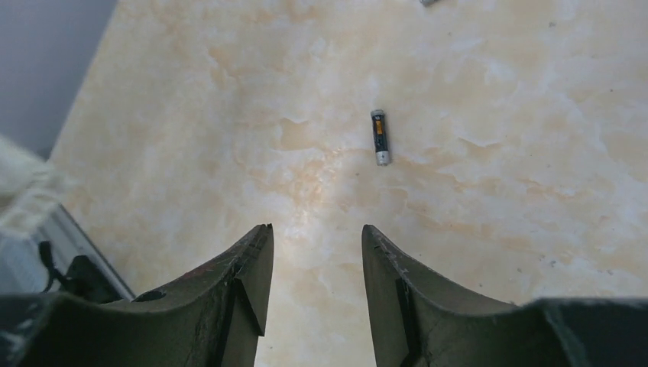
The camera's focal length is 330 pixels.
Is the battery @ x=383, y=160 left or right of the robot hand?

right

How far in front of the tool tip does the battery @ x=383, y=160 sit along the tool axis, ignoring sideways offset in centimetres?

9.4 cm

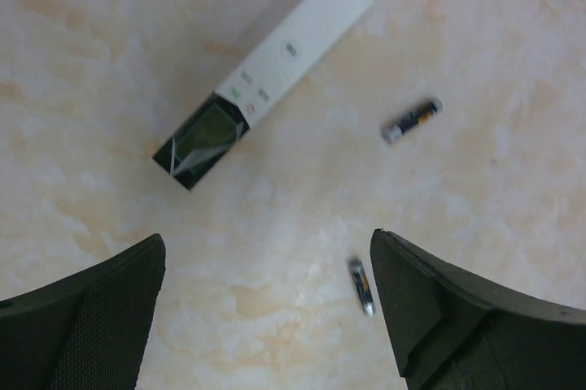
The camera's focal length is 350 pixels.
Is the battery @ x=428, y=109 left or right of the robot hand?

right

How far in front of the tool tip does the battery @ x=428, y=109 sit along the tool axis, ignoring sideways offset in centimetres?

11.1 cm

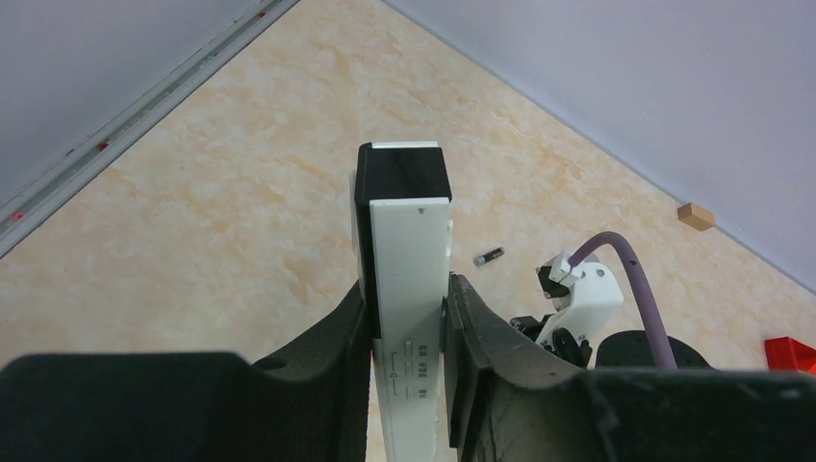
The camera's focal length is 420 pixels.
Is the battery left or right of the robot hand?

right

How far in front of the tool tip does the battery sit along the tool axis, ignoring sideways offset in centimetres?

22.2 cm

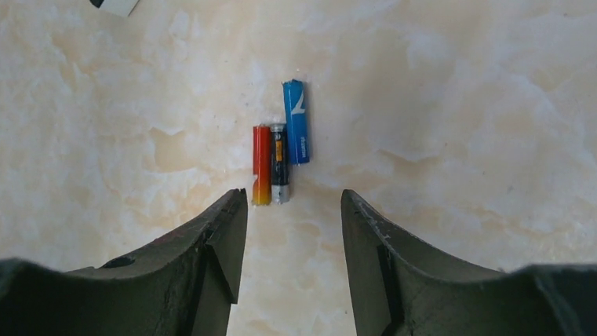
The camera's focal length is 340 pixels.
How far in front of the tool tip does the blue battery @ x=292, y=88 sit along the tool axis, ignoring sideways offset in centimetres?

5.5 cm

